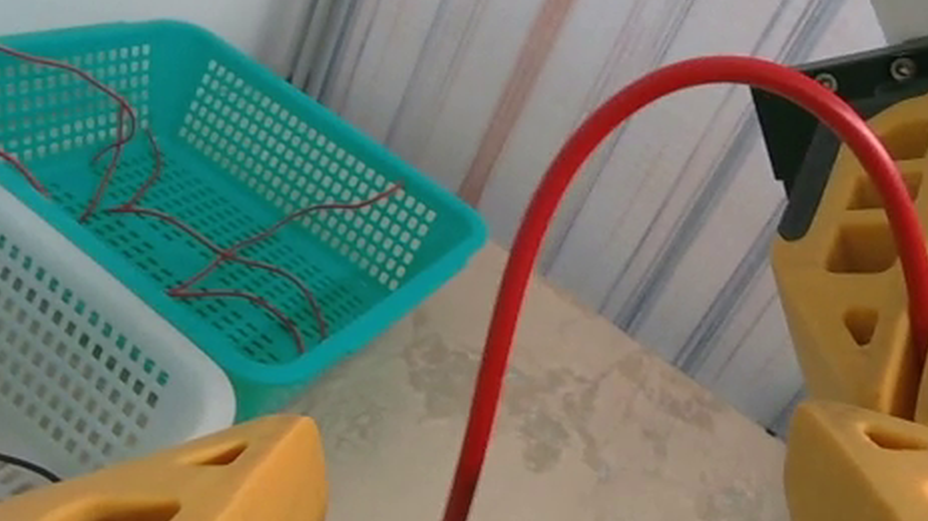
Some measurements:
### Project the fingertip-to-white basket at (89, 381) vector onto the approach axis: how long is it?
Approximately 24.5 centimetres

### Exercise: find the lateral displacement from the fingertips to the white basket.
Left 24.2 centimetres

